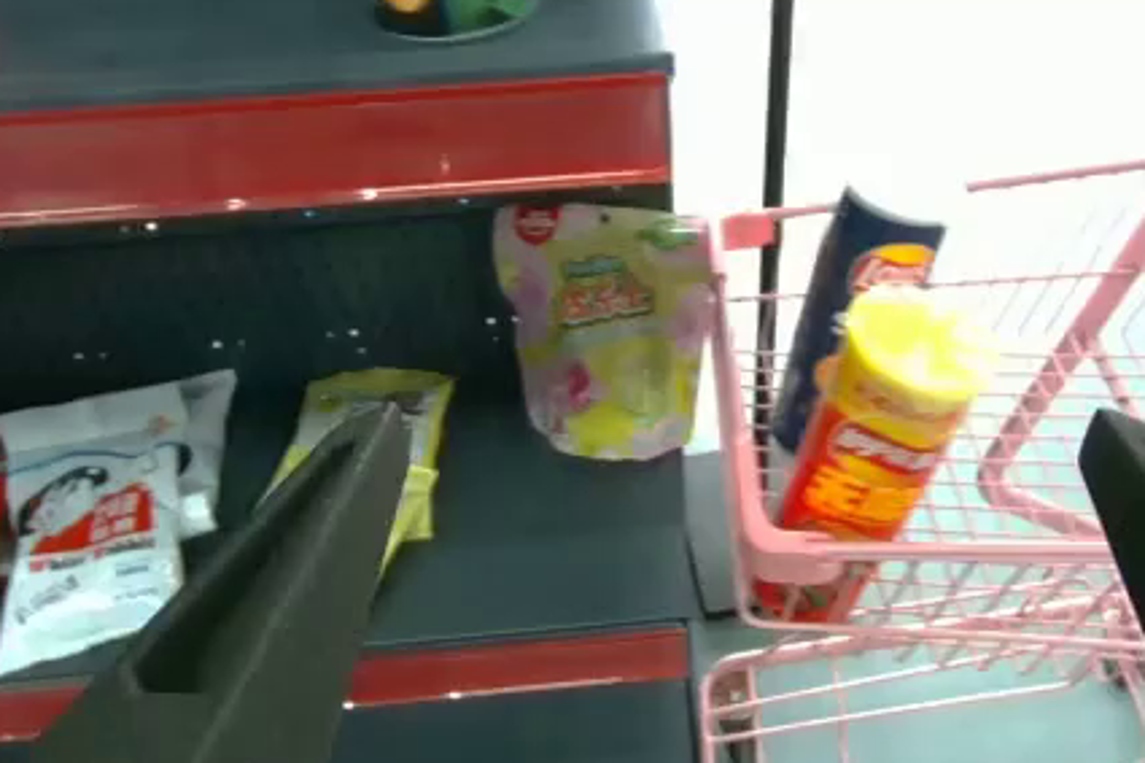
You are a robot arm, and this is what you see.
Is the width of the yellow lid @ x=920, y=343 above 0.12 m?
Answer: no
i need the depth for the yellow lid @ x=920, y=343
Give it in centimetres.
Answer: around 38.6 cm
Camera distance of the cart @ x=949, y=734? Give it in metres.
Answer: around 1.147 m
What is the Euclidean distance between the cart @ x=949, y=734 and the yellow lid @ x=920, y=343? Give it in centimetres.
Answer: around 89.4 cm
